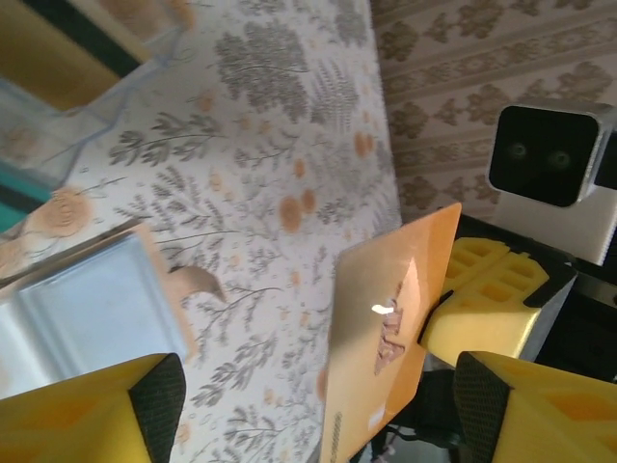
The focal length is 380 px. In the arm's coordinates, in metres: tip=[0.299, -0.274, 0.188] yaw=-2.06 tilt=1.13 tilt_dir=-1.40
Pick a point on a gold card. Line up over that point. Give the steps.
Gold card: pixel (395, 272)
Going straight down, the gripper lands at: (26, 332)
Error right in the image ≈ 0.014 m
Error up in the image ≈ 0.025 m
Image right, in the arm's axes = (cos(yaw), sin(yaw)) = (cos(-2.06), sin(-2.06)) = (-0.470, -0.883)
Image up, in the arm's axes = (-sin(yaw), cos(yaw)) = (0.883, -0.470)
Move = error right × image right + error up × image up = 0.014 × (-0.470, -0.883) + 0.025 × (0.883, -0.470) = (0.015, -0.024) m
New position = tip + move = (0.299, -0.274) + (0.015, -0.024) = (0.314, -0.298) m
Length of the move = √(0.015² + (-0.024)²) = 0.028 m
Lined up already (within 0.02 m)? 0.028 ≥ 0.02, so no
